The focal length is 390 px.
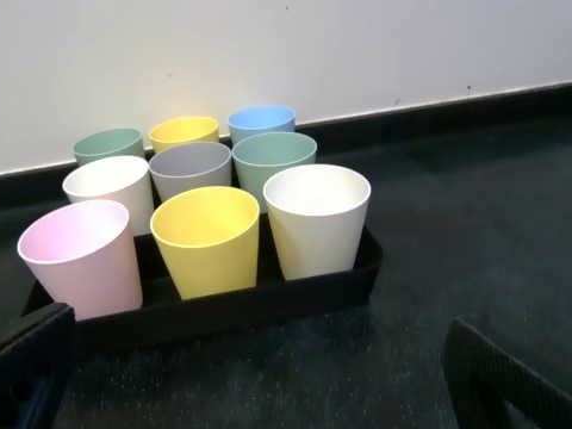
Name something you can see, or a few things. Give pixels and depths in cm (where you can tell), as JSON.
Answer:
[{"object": "pink cup", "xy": [84, 255]}, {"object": "cream cup", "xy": [317, 219], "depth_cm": 27.3}, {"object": "tray", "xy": [344, 286], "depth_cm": 29.7}, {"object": "yellow cup", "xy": [209, 238]}]

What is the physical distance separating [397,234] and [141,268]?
24.4 cm

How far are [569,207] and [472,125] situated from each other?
21.2 centimetres

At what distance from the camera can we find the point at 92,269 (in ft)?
0.796

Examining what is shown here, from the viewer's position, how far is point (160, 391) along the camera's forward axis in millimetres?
248

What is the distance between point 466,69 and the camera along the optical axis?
546 millimetres

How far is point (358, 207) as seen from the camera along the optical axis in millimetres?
276

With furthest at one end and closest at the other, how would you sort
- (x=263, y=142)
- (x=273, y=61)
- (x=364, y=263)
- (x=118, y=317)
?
(x=273, y=61) → (x=263, y=142) → (x=364, y=263) → (x=118, y=317)

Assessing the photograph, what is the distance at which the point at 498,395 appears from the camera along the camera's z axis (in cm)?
8.3

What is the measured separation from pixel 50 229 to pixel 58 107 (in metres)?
0.246

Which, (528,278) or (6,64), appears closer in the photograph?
(528,278)

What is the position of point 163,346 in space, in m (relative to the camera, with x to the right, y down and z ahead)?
(-0.092, 0.099, 0.281)

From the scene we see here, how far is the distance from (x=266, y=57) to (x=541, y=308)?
37.6 cm

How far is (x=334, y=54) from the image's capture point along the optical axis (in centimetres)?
49.2

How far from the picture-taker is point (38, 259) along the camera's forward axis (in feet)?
0.876

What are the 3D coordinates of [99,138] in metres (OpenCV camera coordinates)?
(-0.228, -0.093, 0.448)

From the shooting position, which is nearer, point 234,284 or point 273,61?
point 234,284

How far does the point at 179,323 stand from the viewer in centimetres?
27.4
